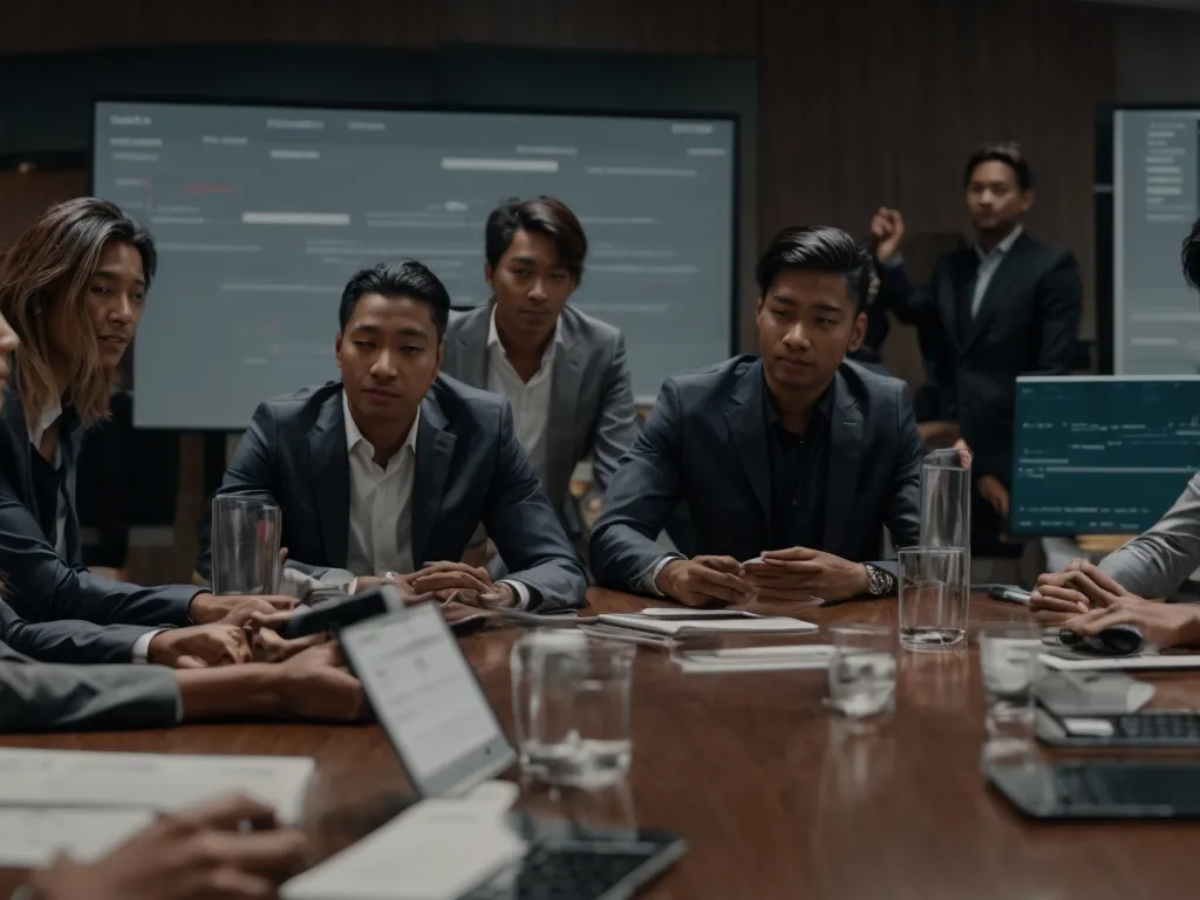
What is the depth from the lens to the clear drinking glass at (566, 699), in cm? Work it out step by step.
Opposite edges: (575, 630), (575, 787)
Actual size across the line of sight ≈ 13.7 cm
Size in pixels = 787 − 630 = 157 px
Focal length ≈ 1820 px
Distance = focal length × actual size / size in pixels = 1820 × 13.7 / 157 = 158.8 cm
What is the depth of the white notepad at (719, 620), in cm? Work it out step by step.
Opposite edges: (598, 622), (808, 622)
Actual size across the line of sight ≈ 28.9 cm
Size in pixels = 808 − 598 = 210 px
Distance = focal length × actual size / size in pixels = 1820 × 28.9 / 210 = 250.5 cm
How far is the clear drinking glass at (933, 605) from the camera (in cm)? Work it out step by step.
Opposite edges: (933, 547), (933, 651)
Actual size across the line of sight ≈ 13.4 cm
Size in pixels = 651 − 547 = 104 px
Distance = focal length × actual size / size in pixels = 1820 × 13.4 / 104 = 234.5 cm
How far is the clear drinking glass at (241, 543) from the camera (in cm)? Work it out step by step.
Opposite edges: (245, 492), (245, 595)
Actual size across the line of sight ≈ 14.1 cm
Size in pixels = 595 − 492 = 103 px
Distance = focal length × actual size / size in pixels = 1820 × 14.1 / 103 = 249.1 cm
